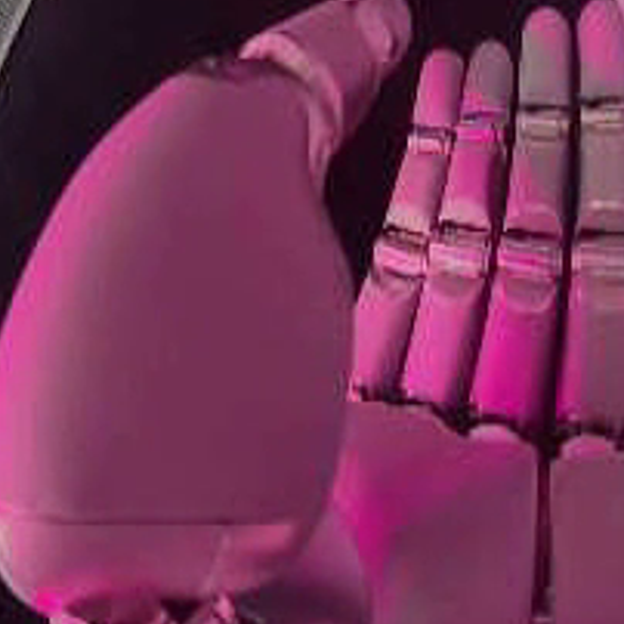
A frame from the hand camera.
### please estimate depth for the surface at (13, 7)
I need it in centimeters. Answer in JSON.
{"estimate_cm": 103.8}

### What is the depth value of the surface at (29, 75) (centimeters)? Answer in JSON.
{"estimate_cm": 100.5}

### Which of the surface at (186, 20) and the surface at (20, 57) is at the front, depth-wise? Answer in JSON.
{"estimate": "surface at (186, 20)"}

### Report the depth value at the surface at (180, 7). I need it in centimeters. Answer in JSON.
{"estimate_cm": 74.9}

### Are the camera and the surface at (125, 7) separated by more than 40 centimeters? Answer in JSON.
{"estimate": true}

### Estimate the distance from the camera to the surface at (35, 54). I need it in centimeters. Answer in JSON.
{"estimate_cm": 100.5}

